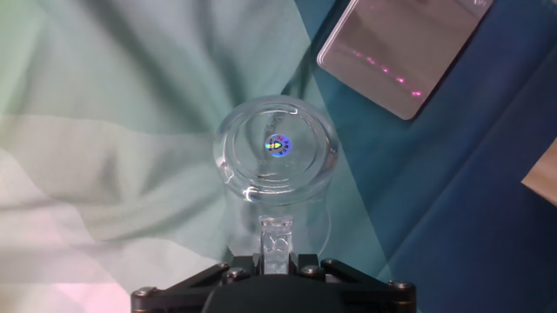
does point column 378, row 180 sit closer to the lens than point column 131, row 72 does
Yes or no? No
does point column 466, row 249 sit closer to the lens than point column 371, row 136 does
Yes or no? No
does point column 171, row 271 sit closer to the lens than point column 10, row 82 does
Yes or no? No
